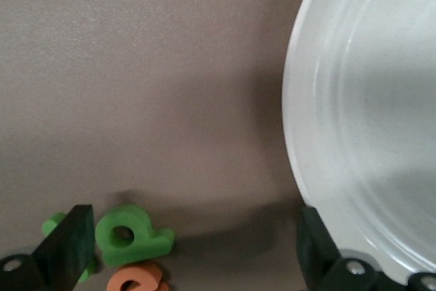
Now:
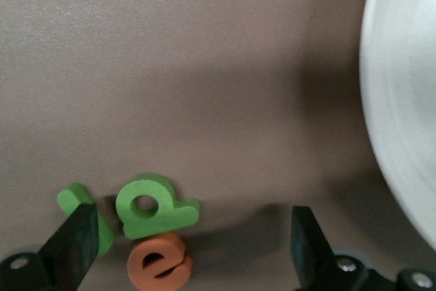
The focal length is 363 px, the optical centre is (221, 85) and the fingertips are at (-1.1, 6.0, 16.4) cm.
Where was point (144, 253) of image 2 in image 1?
[121, 280]
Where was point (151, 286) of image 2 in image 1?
out of view
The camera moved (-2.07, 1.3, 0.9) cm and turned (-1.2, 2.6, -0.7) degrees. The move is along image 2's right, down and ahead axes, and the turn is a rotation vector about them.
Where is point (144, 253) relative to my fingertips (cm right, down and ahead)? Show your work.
Same point in image 1: (121, 280)
Lens distortion: small
With the camera's turn undone = (121, 280) rotated by (1.2, -2.6, 0.7) degrees = (102, 272)
Disparity in x = 102 - 144 = -42 px
Pixels from centre = 102 - 221 = -119 px
Depth = (focal length * move right - pixels from centre * move ahead) / disparity = (363 * (-2.07) - (-119) * 0.9) / (-42) = (-751.41 - (-107.1)) / (-42) = -644.31 / (-42) = 15.3 cm
Right of the camera = (x - centre x) * depth / focal length = (144 - 221) * 15.3 / 363 = -3.2 cm
Down from the camera = (y - centre y) * depth / focal length = (253 - 85) * 15.3 / 363 = 7.1 cm
Offset = (right, down, depth) - fingertips = (-3.2, 7.1, 15.3) - (-1.1, 6.0, 16.4) = (-2.1, 1.1, -1.1) cm
Between the fingers? maybe
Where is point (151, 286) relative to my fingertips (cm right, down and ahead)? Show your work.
Same point in image 1: out of view, so can't triangulate
Depth ≈ 15.4 cm
Right of the camera = (x - centre x) * depth / focal length = (151 - 221) * 15.4 / 363 = -3.0 cm
Down from the camera = (y - centre y) * depth / focal length = (286 - 85) * 15.4 / 363 = 8.5 cm
Offset = (right, down, depth) - fingertips = (-3.0, 8.5, 15.4) - (-1.1, 6.0, 16.4) = (-1.9, 2.5, -1.0) cm
Between the fingers? no
